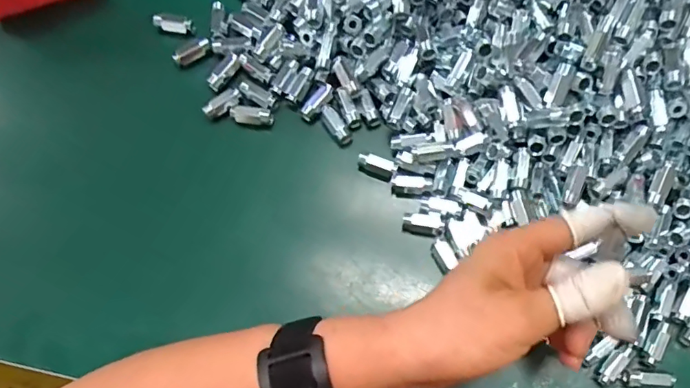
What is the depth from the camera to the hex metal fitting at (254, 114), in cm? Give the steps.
Opposite edges: (229, 113), (274, 119)
Real span across the line of sight ≈ 3.1 cm
Span in the image = √((274 - 229)² + (119 - 113)²) = 45 px
Focal length ≈ 490 px
Distance = focal length · real span / span in the image = 490 · 3.1 / 45 = 33.8 cm
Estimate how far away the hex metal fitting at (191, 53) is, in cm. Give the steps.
Opposite edges: (174, 63), (210, 42)
Real span across the line of sight ≈ 3.0 cm
Span in the image = √((210 - 174)² + (63 - 42)²) = 42 px
Distance = focal length · real span / span in the image = 490 · 3.0 / 42 = 35.0 cm
